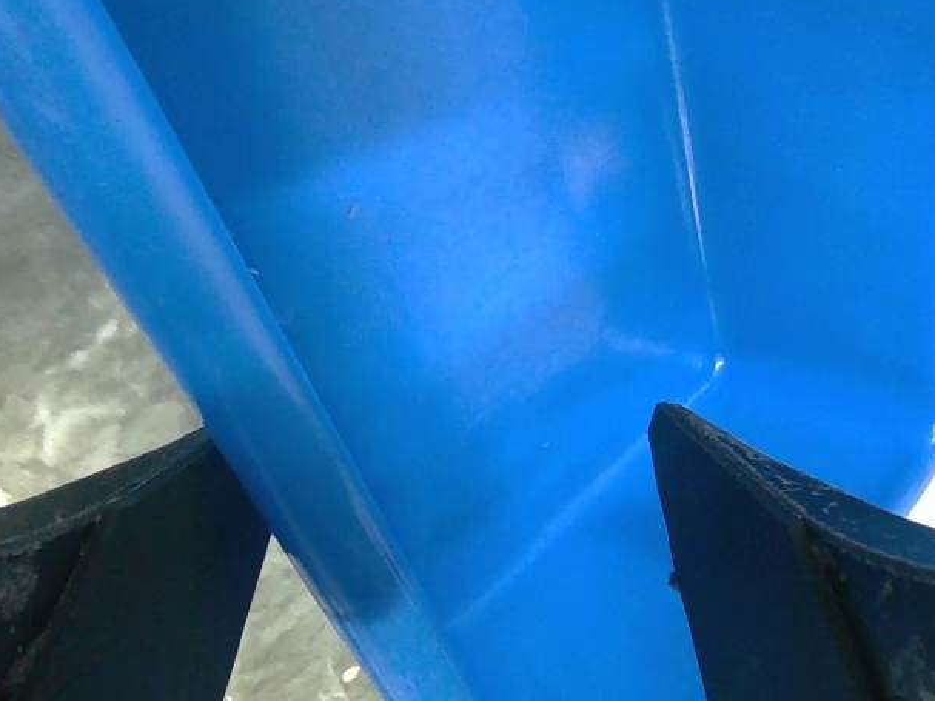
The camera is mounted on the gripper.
Input: Fingertips to the blue bin located at (485, 201), what's the distance in centimeters? Return JSON.
Output: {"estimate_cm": 13.8}
